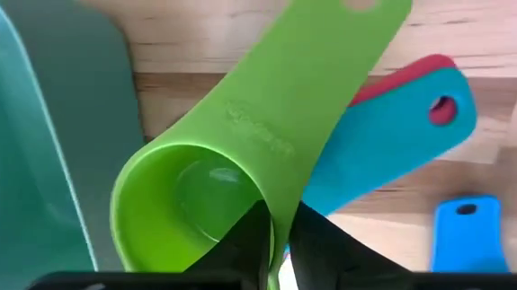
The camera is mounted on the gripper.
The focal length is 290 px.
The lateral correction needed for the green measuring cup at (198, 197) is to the left.
